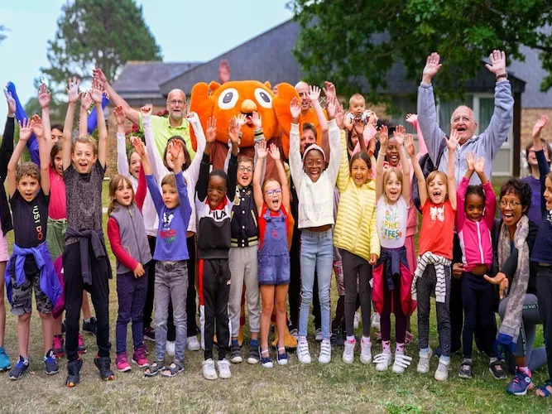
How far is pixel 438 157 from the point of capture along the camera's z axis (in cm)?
512

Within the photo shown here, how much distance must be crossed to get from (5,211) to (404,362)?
3536mm

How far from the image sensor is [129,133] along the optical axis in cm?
1097

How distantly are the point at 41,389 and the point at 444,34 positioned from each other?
1024cm

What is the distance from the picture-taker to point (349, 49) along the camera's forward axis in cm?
1499

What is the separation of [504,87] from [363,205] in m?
1.49

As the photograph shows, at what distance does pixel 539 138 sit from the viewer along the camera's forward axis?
15.1ft

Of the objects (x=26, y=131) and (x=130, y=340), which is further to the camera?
(x=130, y=340)

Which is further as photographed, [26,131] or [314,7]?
[314,7]

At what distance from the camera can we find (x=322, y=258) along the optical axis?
5.07m

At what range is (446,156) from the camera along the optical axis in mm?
5059

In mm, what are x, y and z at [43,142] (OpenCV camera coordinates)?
(-1900, -531, 4757)

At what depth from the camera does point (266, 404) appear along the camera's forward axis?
4136 mm

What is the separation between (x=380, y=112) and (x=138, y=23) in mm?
36571

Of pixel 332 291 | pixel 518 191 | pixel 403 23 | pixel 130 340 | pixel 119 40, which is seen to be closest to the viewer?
pixel 518 191

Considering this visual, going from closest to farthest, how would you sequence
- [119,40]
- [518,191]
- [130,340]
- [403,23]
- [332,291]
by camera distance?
[518,191] < [130,340] < [332,291] < [403,23] < [119,40]

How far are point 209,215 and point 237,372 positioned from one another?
51.1 inches

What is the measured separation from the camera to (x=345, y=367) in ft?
16.0

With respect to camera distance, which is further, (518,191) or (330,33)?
(330,33)

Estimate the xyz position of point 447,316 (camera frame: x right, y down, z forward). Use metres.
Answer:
(1.38, 0.88, 4.72)

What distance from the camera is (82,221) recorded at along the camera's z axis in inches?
181

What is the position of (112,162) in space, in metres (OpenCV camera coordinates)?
(-4.27, -1.15, 15.19)

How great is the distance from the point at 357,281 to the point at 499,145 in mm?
1662
